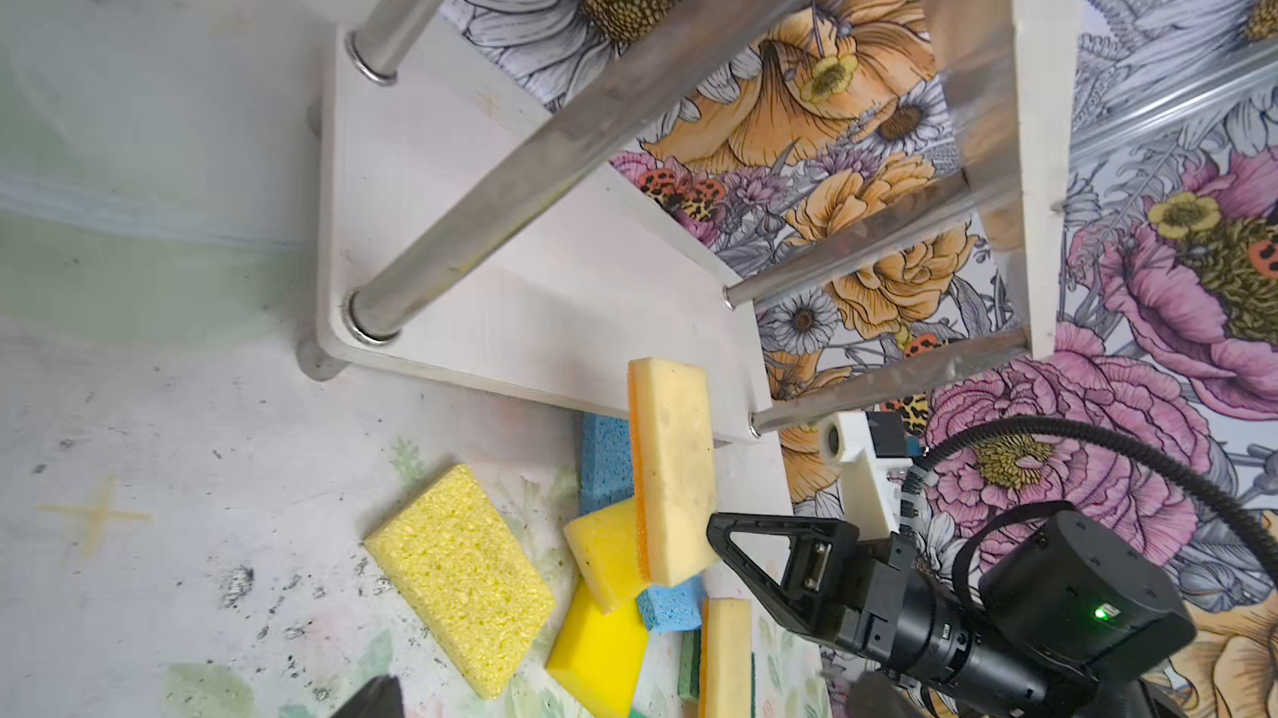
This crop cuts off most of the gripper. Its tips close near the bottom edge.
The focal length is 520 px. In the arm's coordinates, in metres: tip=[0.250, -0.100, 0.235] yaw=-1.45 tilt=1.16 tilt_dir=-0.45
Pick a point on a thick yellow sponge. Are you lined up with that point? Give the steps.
Thick yellow sponge: at (445, 550)
Spot straight below the gripper: (223, 677)
Offset right in the picture ≈ 0.093 m
Offset up in the picture ≈ 0.064 m
Picture right, in the arm's axes = (cos(yaw), sin(yaw)) = (cos(-1.45), sin(-1.45)) = (0.121, -0.993)
Picture up, in the arm's axes = (-sin(yaw), cos(yaw)) = (0.993, 0.121)
Move = offset right * picture right + offset up * picture up = 0.093 * (0.121, -0.993) + 0.064 * (0.993, 0.121) = (0.075, -0.085) m
Goal = tip + move = (0.250, -0.100) + (0.075, -0.085) = (0.325, -0.185) m
Distance to move = sqrt(0.075^2 + (-0.085)^2) = 0.113 m
Lined up (within 0.02 m)? 0.113 >= 0.02, so no
